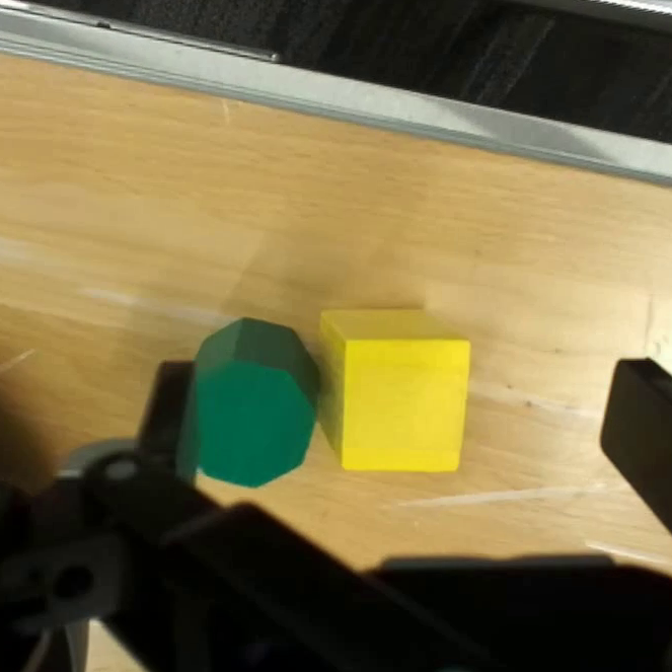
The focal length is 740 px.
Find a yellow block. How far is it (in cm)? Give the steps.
Position in the image: (394, 357)
Edges: (395, 310), (395, 469)
Size in the image = 469 - 310 = 159 px
Physical size ≈ 4.6 cm
Depth = focal length * physical size / size in the image = 740 * 4.6 / 159 = 21.4 cm
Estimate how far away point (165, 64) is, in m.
0.213
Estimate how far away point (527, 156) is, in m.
0.211
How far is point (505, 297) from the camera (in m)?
0.224
